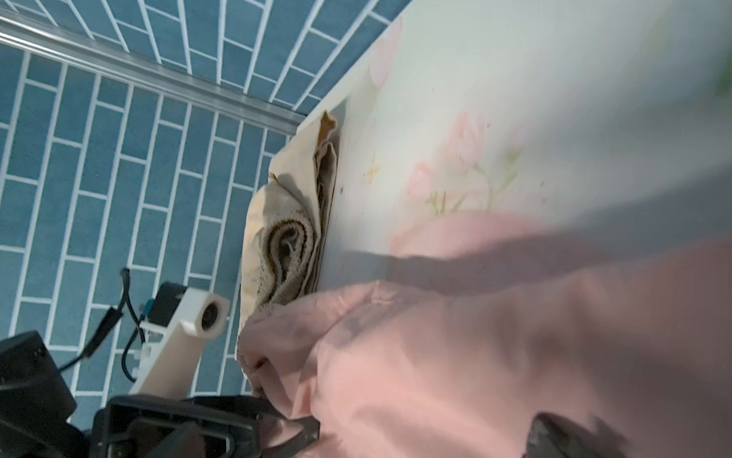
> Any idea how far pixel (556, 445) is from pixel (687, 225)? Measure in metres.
0.059
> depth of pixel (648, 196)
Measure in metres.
0.091
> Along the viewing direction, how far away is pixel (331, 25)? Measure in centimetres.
33.3
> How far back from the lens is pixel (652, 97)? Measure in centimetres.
9.5
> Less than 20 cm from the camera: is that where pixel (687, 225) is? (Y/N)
Y.
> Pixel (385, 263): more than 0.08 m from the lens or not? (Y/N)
Y.
